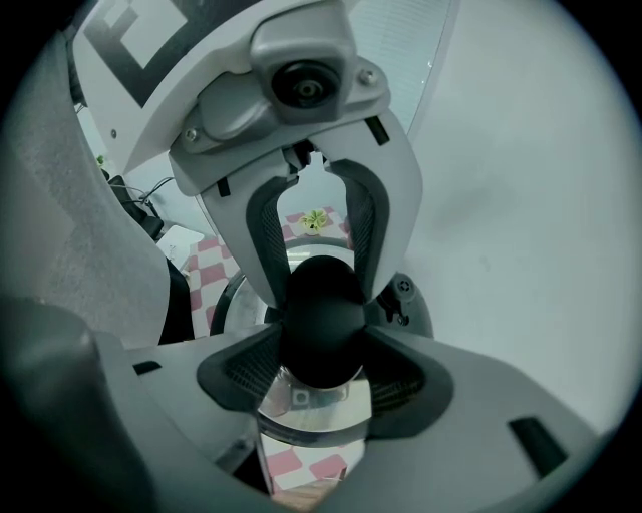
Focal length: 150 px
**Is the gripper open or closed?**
The gripper is closed around a black rounded object.

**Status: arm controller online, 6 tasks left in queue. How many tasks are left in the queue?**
There are 6 tasks left in the queue.

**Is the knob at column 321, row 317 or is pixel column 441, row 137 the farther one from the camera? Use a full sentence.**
Between the knob at column 321, row 317 and pixel column 441, row 137, the more distant from the lens is pixel column 441, row 137.

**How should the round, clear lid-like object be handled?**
Hold its black knob and lift gently.

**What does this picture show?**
Pale gripper jaws with dark ridged pads are around a black rounded knob on what looks like a clear lid, above a pink and white checkered surface.

